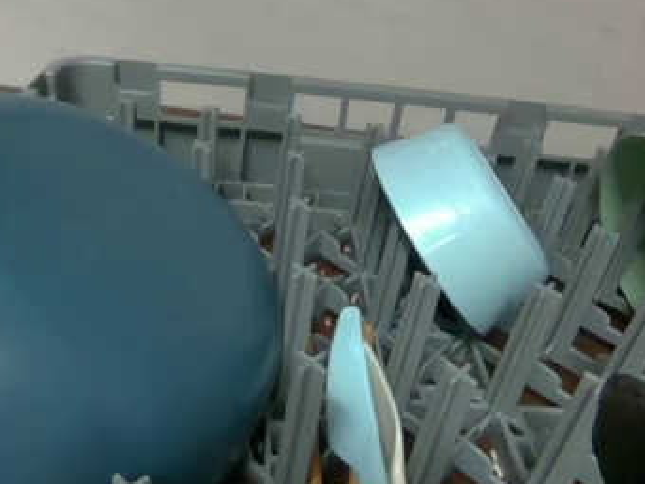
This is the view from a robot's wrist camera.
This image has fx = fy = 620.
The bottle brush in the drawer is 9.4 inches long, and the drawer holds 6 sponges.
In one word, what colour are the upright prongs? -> Grey
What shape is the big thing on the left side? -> Rounded, like a dome
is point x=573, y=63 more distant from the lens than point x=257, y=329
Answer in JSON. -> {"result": true}
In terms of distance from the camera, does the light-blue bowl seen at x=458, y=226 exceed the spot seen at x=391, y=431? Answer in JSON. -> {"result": true}
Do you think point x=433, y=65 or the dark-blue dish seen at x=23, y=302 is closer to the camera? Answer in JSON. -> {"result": "dark-blue dish seen at x=23, y=302"}
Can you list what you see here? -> I see a grey dish rack holding a large dark-blue bowl, a smaller light-blue bowl, a slim light-blue utensil next to a whitish one, and something green at the right edge.
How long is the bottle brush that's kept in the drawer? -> The bottle brush is 9.4 inches long.
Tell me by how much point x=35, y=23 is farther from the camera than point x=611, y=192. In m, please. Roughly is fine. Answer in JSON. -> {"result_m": 0.15}
